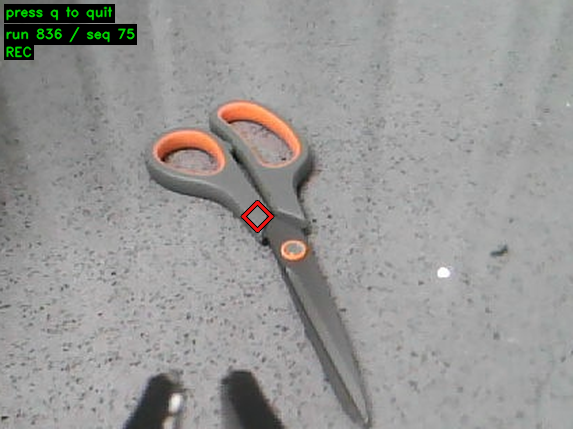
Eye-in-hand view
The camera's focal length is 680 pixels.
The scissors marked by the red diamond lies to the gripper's right.
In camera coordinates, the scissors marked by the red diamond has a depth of 30.6 cm.
